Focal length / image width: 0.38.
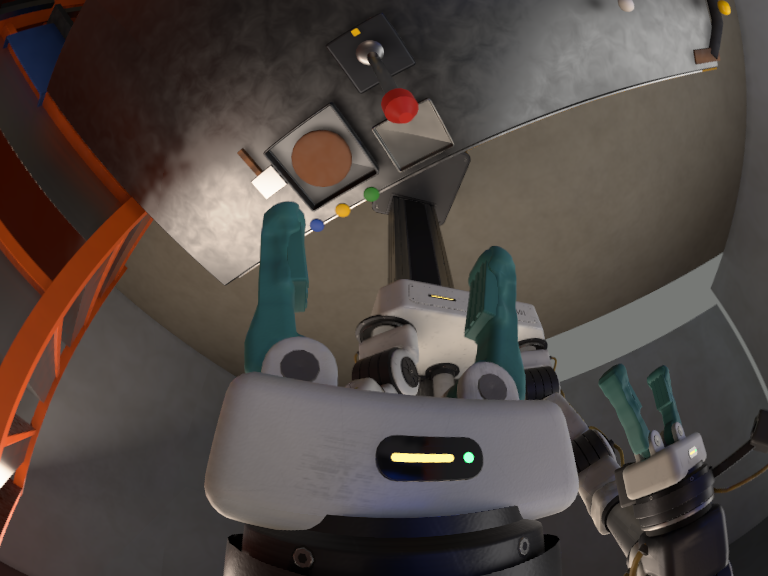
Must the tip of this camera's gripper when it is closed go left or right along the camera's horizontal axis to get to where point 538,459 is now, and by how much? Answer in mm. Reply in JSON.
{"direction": "right", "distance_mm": 26}

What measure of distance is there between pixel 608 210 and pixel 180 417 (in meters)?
4.441

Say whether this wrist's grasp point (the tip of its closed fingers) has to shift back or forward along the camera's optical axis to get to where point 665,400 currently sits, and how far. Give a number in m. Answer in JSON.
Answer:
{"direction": "forward", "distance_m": 0.035}

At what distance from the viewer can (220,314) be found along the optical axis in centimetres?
251.4

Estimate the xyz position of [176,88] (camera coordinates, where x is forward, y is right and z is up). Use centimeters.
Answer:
(51.8, -55.5, 53.4)

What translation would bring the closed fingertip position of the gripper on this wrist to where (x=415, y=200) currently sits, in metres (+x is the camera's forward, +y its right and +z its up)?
(1.312, 0.155, 0.422)

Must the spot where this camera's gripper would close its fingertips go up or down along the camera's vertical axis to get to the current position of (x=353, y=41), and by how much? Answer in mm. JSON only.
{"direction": "up", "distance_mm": 513}

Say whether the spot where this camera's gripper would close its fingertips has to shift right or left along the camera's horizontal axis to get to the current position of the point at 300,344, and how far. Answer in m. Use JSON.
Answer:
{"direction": "left", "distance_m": 0.024}

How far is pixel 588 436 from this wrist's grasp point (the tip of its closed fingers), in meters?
0.440

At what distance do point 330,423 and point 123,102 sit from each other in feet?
3.494

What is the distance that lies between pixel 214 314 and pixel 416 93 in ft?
8.803

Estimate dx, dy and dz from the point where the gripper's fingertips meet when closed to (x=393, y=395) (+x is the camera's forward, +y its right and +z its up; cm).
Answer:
(-7.0, -0.2, -3.9)

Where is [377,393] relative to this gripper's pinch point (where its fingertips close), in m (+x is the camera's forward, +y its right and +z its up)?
(-0.070, -0.005, -0.038)

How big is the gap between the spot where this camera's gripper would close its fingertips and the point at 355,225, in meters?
1.772

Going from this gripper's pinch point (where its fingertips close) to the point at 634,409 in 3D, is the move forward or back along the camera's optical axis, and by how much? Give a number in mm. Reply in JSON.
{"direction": "forward", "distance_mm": 19}

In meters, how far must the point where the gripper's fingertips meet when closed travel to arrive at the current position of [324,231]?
1.830

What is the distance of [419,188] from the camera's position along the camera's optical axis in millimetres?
1395

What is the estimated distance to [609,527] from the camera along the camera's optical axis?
0.580 feet

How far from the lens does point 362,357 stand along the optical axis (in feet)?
1.950

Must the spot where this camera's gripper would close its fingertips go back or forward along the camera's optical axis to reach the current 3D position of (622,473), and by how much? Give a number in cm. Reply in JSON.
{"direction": "forward", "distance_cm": 2.3}
